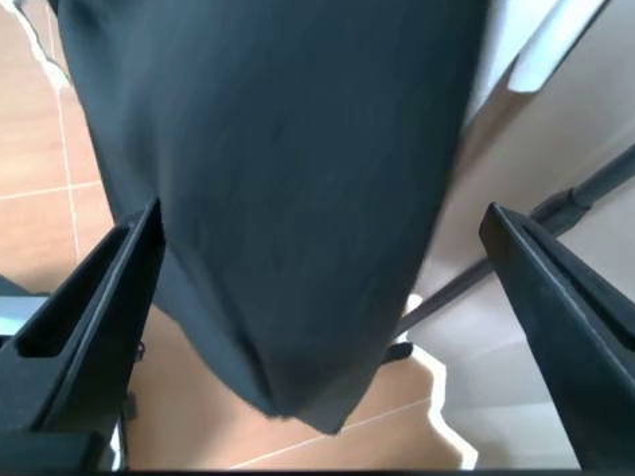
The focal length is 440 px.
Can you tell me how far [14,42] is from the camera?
1.308 m

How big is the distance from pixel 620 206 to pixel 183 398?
0.923 m

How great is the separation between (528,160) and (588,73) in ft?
0.547

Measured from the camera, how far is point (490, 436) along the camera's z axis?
0.956m

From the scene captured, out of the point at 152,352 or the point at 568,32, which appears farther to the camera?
the point at 152,352

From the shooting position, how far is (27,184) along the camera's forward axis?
112.9cm

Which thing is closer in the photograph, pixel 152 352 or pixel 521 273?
pixel 521 273

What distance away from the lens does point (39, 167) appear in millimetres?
1157

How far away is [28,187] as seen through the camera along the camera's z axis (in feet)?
3.694

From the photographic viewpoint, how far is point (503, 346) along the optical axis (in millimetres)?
884

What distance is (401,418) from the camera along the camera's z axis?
1.095 m

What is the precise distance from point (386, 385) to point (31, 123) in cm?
123.3

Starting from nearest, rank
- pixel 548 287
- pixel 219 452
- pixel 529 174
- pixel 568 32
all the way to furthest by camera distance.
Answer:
pixel 548 287 < pixel 568 32 < pixel 529 174 < pixel 219 452

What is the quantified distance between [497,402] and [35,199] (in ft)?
4.010

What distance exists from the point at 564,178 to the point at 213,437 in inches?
34.53

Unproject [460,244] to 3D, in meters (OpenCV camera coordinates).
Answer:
(0.315, 0.015, 0.980)

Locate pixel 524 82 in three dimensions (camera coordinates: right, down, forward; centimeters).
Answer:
(30.3, -22.8, 65.7)

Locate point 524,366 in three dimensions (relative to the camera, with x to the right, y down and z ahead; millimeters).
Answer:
(386, 241, 832)

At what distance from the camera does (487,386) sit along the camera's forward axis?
934 mm

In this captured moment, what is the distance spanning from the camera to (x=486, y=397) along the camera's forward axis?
94.1 cm

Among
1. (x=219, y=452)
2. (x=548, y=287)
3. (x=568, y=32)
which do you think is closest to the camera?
(x=548, y=287)

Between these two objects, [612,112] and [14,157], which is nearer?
[612,112]

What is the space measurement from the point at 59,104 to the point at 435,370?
1.306 metres
